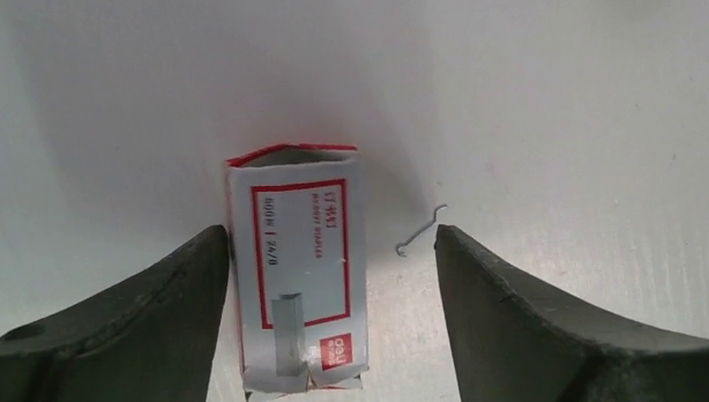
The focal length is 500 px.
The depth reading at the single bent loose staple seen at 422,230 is 16.0cm.
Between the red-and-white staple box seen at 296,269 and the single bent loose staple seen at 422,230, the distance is 4.4cm.
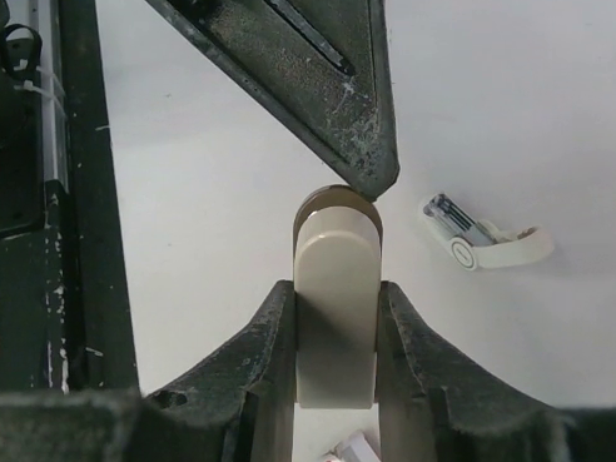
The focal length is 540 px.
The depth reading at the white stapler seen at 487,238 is 36.0cm.
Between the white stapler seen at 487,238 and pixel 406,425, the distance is 29.5cm.
